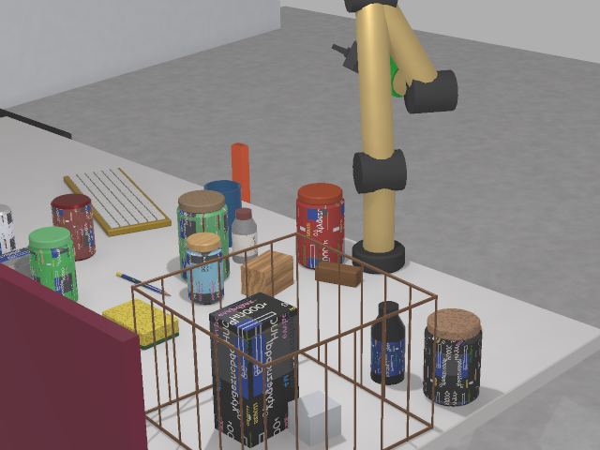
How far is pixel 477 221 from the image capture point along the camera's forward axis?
165.24 inches

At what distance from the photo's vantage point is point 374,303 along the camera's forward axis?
6.318 feet

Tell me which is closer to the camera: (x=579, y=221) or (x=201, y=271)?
(x=201, y=271)

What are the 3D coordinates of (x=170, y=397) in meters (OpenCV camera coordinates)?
(-0.185, 0.245, 1.622)

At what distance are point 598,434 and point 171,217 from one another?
1.271 meters

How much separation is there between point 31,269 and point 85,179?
1.987 ft

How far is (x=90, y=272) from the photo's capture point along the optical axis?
206.3 cm

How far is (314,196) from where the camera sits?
200.8 centimetres

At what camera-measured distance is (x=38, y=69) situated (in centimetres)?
582.5

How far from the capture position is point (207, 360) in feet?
5.737

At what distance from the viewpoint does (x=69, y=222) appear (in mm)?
2076

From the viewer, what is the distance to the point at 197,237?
1913 millimetres

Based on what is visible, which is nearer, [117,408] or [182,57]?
[117,408]

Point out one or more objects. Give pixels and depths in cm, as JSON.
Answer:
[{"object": "jar", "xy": [320, 223], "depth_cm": 201.5}, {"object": "keyboard", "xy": [117, 202], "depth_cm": 234.8}]

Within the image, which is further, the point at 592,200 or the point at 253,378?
the point at 592,200

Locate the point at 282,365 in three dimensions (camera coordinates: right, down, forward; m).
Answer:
(-0.023, 0.188, 1.522)

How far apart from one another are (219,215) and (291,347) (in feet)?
1.602

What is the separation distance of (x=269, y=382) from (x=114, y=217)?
2.809ft
